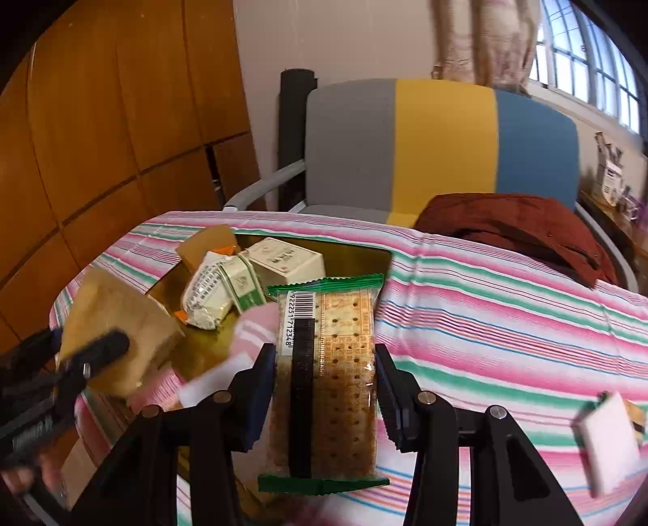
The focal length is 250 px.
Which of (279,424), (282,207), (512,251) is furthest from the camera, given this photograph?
(282,207)

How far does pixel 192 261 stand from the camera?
280 mm

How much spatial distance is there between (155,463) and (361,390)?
82 millimetres

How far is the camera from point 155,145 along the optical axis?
740 millimetres

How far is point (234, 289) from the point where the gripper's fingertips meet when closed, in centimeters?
13.3

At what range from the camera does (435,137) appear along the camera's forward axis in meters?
0.69

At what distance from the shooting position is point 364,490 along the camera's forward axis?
0.433 ft

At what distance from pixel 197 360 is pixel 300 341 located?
0.19m

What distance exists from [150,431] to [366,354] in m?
0.09

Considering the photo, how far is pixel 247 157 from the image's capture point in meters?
1.28

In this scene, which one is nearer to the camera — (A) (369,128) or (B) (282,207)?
(A) (369,128)

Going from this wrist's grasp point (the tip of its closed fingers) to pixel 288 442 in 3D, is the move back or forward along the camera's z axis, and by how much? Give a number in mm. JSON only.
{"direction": "back", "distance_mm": 42}

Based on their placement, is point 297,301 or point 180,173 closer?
point 297,301

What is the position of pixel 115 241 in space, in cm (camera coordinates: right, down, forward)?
(-78.5, -16.2, 69.1)

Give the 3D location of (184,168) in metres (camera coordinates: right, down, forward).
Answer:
(-0.628, -0.530, 0.923)

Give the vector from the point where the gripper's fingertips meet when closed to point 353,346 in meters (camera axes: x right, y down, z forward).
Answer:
(0.012, -0.009, -0.024)

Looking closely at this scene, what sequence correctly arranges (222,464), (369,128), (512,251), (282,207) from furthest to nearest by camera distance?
(282,207), (369,128), (512,251), (222,464)

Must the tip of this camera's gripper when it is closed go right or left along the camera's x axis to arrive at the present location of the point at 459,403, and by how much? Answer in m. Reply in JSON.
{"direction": "right", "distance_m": 0.116}

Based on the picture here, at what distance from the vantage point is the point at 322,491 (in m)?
0.07

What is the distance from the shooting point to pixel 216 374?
0.489 feet

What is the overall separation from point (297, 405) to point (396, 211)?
89.8cm

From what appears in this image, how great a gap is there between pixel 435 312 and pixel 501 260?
17.9 cm

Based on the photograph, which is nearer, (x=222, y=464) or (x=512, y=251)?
(x=222, y=464)

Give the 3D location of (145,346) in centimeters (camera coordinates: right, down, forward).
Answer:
(-12.0, 4.3, 13.4)

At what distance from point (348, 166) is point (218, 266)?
31.87 inches

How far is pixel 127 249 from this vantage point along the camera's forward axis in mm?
534

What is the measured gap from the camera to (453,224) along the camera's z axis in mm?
422
